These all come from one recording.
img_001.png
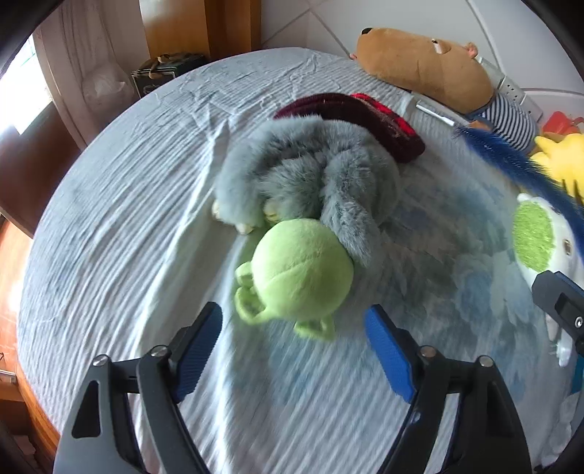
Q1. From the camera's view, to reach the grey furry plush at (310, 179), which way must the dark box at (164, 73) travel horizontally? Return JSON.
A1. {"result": "right"}

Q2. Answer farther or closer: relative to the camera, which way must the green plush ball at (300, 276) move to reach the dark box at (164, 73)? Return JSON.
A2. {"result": "farther"}

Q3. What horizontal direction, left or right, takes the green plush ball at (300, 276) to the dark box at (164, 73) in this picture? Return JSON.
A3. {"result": "left"}

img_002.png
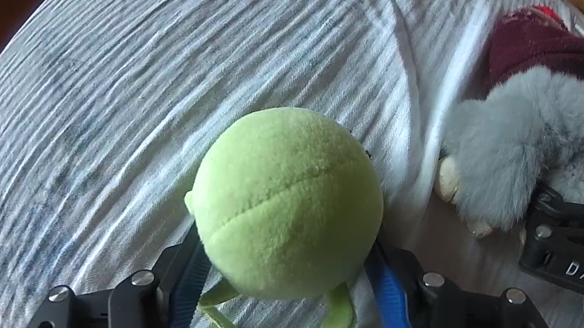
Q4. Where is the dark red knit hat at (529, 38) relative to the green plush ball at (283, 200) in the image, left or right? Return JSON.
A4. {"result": "right"}

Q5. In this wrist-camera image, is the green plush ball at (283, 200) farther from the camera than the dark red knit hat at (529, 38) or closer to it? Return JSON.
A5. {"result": "closer"}

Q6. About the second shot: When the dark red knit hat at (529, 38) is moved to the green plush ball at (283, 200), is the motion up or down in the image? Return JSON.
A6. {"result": "down"}

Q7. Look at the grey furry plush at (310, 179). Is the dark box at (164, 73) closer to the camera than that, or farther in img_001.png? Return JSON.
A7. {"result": "farther"}

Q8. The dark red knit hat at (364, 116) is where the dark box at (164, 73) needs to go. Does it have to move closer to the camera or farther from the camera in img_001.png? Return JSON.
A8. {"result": "closer"}

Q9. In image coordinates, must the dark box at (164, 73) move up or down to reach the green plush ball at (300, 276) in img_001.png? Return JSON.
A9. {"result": "down"}

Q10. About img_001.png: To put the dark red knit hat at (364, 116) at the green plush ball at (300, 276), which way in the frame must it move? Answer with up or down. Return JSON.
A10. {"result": "down"}

